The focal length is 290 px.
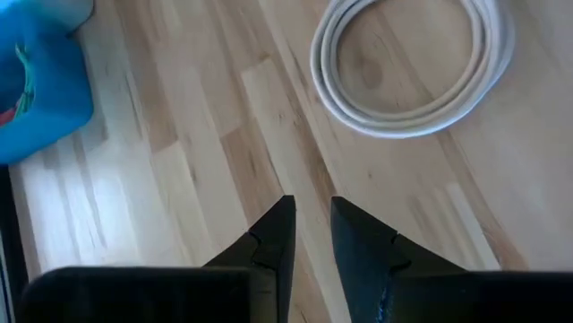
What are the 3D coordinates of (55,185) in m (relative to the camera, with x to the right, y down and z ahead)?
(-0.298, 0.027, 0.365)

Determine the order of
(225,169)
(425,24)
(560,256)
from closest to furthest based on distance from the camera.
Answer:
(560,256) < (425,24) < (225,169)

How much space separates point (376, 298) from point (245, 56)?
270 mm

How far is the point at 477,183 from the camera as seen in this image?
0.703 ft

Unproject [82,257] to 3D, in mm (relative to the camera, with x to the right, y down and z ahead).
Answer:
(-243, 110, 339)

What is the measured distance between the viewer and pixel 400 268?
58mm

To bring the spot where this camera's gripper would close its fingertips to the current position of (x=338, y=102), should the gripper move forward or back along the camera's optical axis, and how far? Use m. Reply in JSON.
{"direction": "forward", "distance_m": 0.129}

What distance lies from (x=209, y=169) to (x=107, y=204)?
0.14 m

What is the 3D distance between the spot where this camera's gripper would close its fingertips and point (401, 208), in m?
0.15

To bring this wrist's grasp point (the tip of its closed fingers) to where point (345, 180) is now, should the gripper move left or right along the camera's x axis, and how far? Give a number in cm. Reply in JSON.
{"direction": "right", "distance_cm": 3.8}

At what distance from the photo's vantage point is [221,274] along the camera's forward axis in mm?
36

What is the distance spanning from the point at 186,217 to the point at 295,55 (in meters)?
0.19

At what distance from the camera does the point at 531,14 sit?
0.695 feet

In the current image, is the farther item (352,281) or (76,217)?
(76,217)

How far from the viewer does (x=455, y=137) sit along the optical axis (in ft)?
0.73

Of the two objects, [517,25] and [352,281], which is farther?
[517,25]

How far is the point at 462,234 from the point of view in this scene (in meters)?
0.21

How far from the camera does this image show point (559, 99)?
0.20m

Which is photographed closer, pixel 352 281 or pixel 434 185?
pixel 352 281

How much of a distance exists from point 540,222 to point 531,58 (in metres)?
0.12

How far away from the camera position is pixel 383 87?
0.24 m

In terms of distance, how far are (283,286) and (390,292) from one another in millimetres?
24

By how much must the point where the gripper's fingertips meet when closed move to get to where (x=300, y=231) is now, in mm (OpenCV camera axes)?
(0, 41, 146)

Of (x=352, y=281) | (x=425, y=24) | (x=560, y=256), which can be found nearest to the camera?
(x=352, y=281)

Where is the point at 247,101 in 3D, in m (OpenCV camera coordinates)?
(-0.040, -0.061, 0.283)

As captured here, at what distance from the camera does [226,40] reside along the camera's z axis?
0.30 meters

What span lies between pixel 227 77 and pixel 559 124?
27.4 centimetres
